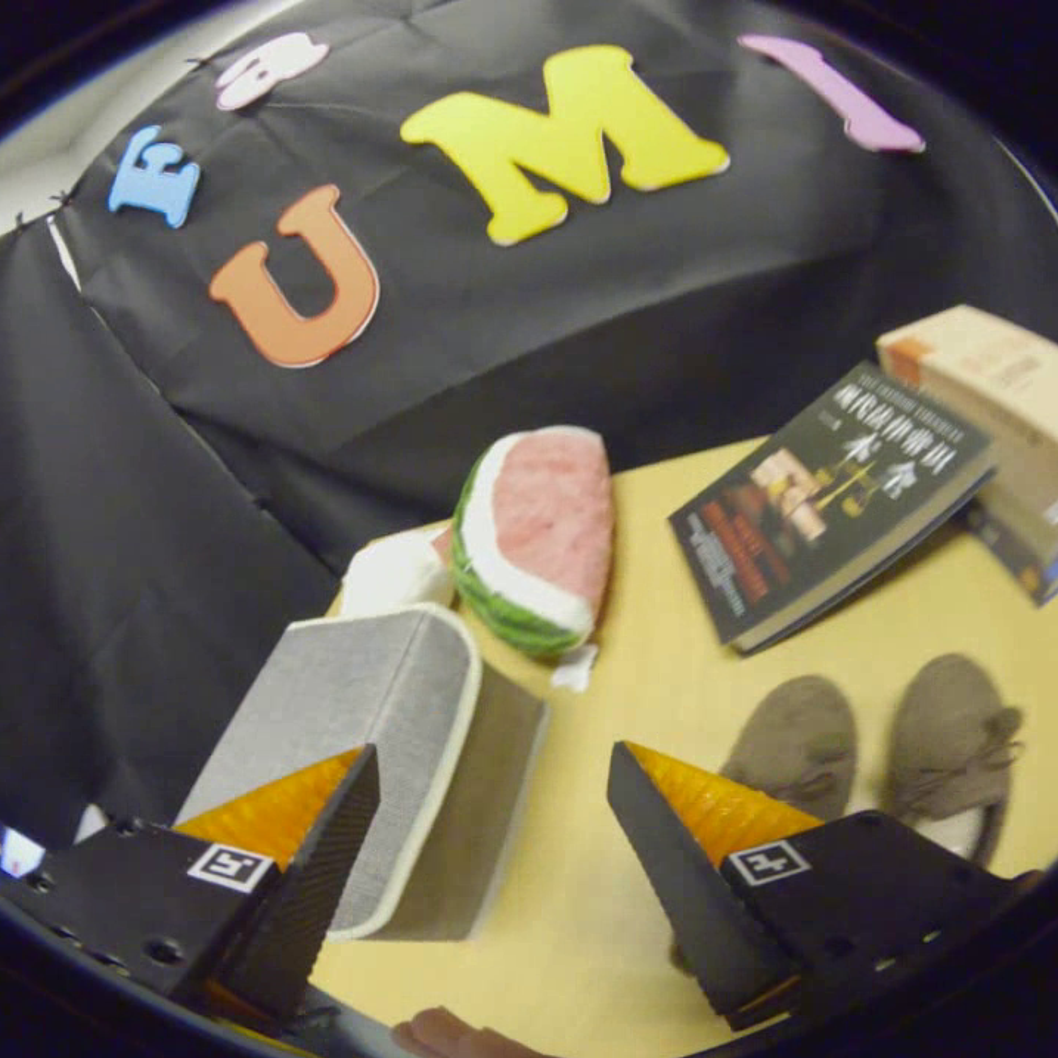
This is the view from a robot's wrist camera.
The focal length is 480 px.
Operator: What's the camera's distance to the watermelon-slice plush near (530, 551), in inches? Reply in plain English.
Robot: Seen from the camera, the watermelon-slice plush near (530, 551) lies at a depth of 15.5 inches.
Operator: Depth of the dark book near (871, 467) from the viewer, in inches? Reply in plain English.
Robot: Measured from the camera, the dark book near (871, 467) is 10.9 inches away.
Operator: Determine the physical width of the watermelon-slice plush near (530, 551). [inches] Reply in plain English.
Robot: Measured across, the watermelon-slice plush near (530, 551) comes to 5.6 inches.
